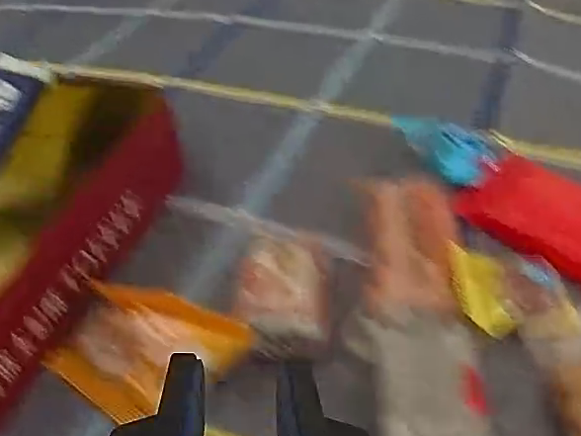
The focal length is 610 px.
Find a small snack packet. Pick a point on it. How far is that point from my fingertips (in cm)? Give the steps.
Where the fingertips would meet: at (240, 383), depth ~ 12.9 cm
Small snack packet: at (280, 288), depth ~ 23.8 cm
Ahead = object depth - fingertip depth = 23.8 - 12.9 = 10.9 cm
Right of the fingertips ~ 1.6 cm
Down from the fingertips ~ -0.8 cm
Total distance = sqrt(ahead**2 + right**2 + down**2) = sqrt(10.9**2 + 1.6**2 + (-0.8)**2) = 11.0 cm
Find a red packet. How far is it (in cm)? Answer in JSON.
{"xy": [538, 212], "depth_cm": 26.4}
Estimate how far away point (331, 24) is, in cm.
46.8
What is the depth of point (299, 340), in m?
0.227
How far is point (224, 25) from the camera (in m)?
0.486
